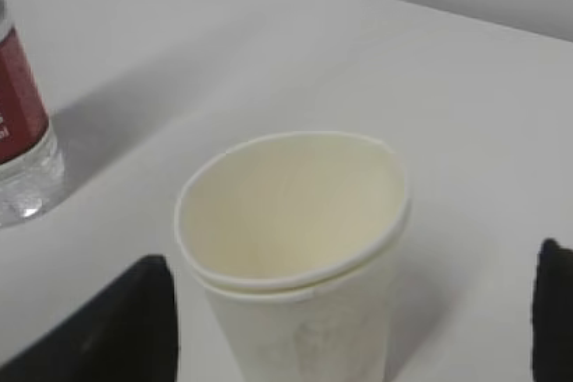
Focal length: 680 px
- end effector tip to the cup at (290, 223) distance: 13.8 centimeters
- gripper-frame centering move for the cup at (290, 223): left: 2.3 centimeters, then down: 5.8 centimeters
